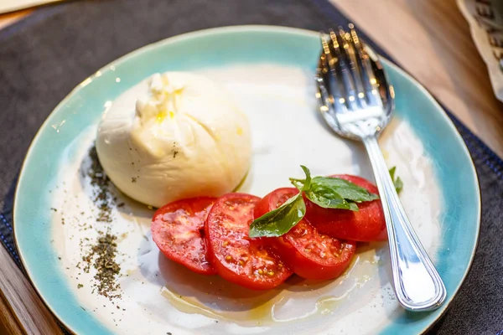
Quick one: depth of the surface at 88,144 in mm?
Around 473 mm.
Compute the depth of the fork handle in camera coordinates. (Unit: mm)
Depth: 399 mm.
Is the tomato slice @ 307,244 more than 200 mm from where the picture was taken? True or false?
true
